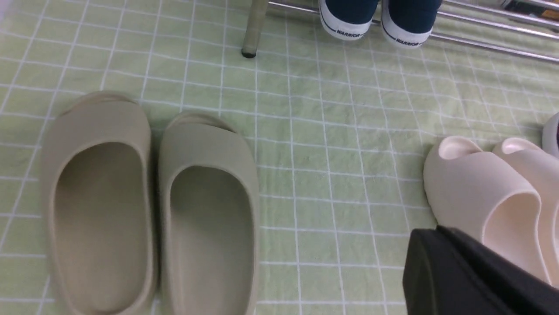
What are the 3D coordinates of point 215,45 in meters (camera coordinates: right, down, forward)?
(-0.095, -0.168, 0.571)

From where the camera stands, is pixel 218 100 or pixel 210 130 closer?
pixel 210 130

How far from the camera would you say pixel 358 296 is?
424 millimetres

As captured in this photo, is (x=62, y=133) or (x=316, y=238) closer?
(x=62, y=133)

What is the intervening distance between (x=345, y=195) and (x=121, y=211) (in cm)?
25.8

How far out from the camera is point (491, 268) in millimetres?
93

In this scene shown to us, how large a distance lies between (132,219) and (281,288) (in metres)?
0.17

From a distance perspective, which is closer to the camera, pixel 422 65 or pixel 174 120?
pixel 174 120

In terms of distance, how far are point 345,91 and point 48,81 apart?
390 mm

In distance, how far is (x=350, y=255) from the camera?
44.8 centimetres

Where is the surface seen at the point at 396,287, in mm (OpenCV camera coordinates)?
(128, 139, 440)

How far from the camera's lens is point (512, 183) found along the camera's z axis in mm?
454

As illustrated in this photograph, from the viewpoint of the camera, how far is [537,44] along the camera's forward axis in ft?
2.56

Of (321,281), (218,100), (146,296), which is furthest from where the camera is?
(218,100)

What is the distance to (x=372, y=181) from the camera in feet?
1.68

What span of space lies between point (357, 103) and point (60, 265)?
0.42 metres

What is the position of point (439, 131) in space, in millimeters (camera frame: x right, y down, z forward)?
(233, -45, 586)

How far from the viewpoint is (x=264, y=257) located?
1.389 feet

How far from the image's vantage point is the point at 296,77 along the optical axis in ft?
1.89

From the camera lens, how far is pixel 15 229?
0.38 metres

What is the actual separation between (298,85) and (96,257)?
0.34 m

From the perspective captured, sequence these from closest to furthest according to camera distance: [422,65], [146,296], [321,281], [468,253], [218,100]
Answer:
[468,253], [146,296], [321,281], [218,100], [422,65]

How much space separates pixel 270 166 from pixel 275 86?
0.13 m
